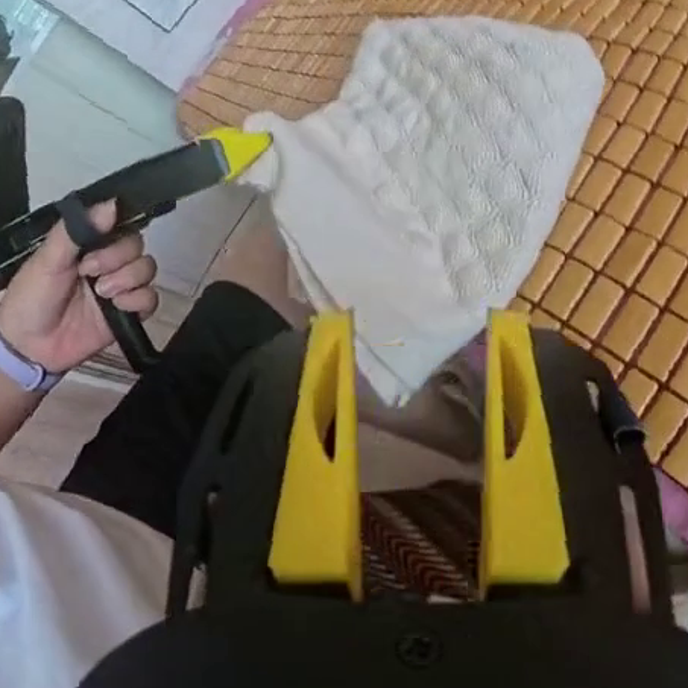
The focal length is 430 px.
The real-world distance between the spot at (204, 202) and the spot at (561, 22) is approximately 49.9 inches.
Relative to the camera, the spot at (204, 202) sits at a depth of 53.5 inches.
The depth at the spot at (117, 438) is 13.0 inches.
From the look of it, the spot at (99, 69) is 36.3 inches from the camera.
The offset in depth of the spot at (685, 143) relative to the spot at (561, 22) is -3.3 inches.
